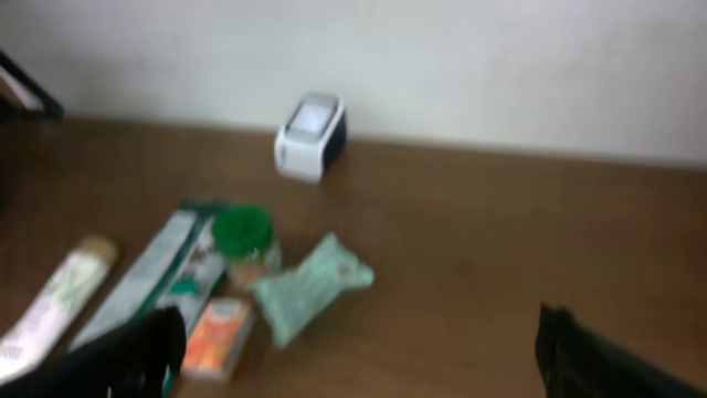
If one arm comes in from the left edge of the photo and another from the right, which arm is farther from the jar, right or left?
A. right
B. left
A
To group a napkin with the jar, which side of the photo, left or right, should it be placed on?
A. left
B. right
A
